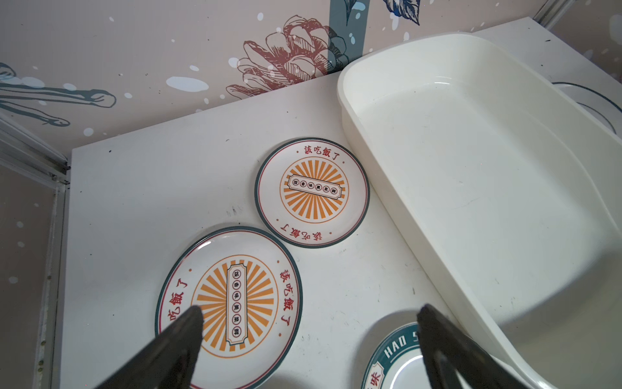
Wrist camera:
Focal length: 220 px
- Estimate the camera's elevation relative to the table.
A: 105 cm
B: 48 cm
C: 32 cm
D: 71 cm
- C
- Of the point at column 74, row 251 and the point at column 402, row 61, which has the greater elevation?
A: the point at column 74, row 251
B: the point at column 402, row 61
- B
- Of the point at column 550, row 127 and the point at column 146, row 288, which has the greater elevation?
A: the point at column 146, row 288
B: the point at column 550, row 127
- B
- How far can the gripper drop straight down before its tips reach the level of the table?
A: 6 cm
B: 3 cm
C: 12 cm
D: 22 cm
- D
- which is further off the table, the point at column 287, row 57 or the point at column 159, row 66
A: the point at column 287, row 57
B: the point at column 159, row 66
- B
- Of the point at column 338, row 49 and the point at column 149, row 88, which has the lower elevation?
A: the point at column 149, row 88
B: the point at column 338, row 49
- B
